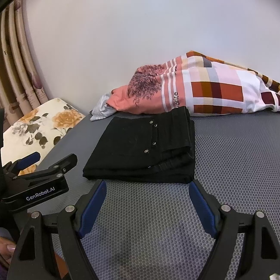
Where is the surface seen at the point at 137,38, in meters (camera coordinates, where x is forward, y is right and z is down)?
(0.457, -0.021, -0.447)

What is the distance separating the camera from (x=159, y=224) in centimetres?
18.9

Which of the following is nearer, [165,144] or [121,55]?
[165,144]

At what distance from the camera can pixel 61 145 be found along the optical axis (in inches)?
20.88

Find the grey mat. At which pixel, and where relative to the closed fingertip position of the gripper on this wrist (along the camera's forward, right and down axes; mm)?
(245,161), offset (94, 223, 3)

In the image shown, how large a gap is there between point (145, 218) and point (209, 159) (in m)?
0.183

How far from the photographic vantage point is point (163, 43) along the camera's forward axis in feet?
1.440

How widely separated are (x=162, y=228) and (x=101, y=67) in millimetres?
720

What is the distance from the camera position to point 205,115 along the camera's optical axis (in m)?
0.383

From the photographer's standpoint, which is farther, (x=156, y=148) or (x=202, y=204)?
(x=156, y=148)

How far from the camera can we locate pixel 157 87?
428 mm

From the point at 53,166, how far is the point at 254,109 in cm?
53.6

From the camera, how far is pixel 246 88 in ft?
0.986

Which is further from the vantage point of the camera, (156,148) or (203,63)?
(203,63)

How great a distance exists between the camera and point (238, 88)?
307mm

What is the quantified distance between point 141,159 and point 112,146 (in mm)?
109

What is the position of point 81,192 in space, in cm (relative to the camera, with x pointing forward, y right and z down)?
(29.1, -14.8, 12.9)

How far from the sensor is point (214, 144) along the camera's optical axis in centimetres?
29.1
